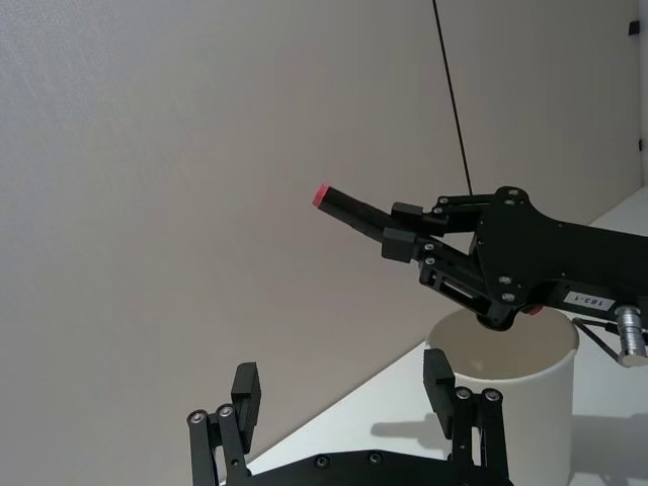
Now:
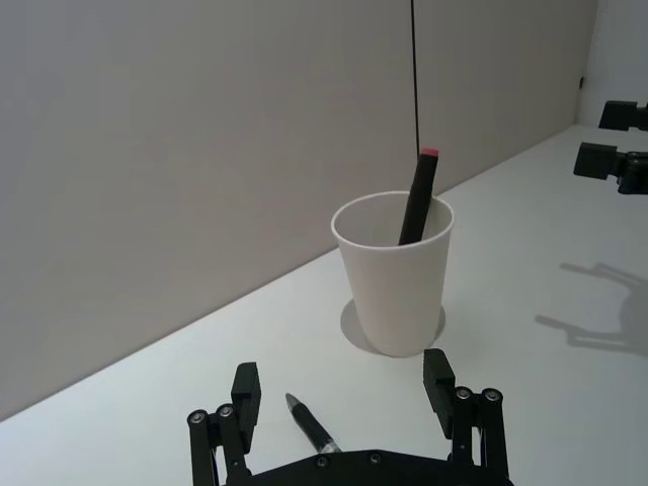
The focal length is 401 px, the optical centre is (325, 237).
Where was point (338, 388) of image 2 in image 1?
out of view
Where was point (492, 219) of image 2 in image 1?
hidden
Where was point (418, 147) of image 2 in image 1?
hidden
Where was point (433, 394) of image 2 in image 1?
on the gripper
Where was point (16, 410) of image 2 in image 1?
out of view
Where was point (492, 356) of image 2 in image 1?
out of view
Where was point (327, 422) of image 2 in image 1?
out of view
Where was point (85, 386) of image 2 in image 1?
out of view
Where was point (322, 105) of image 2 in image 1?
hidden
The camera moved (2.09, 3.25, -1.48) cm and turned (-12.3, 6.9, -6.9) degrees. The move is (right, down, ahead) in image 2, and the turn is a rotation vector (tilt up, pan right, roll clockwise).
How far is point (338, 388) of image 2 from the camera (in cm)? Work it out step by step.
Match in image 1: out of view, so can't triangulate
Depth ≈ 30.2 cm
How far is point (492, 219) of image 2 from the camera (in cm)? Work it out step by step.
Match in image 1: hidden, so can't triangulate
Depth ≈ 48.7 cm
